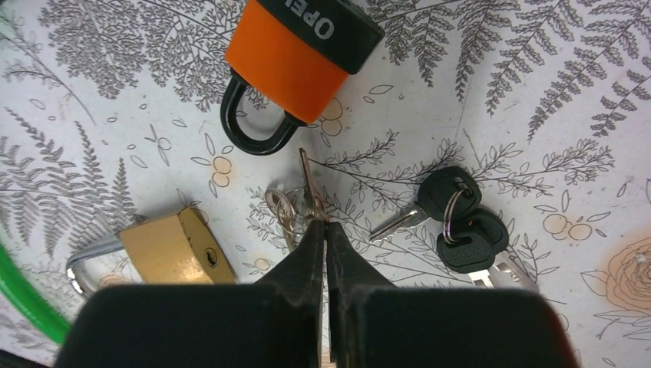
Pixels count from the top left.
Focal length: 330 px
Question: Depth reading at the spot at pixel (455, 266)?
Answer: Looks like 0.144 m.

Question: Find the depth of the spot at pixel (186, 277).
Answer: I'd say 0.172 m.

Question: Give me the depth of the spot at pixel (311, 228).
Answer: Depth: 0.132 m.

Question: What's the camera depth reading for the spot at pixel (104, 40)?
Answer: The depth is 0.147 m.

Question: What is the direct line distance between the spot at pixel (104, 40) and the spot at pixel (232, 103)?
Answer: Around 0.070 m.

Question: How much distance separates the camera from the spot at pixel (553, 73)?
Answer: Close to 0.116 m.

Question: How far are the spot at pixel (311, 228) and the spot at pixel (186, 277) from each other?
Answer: About 0.084 m apart.

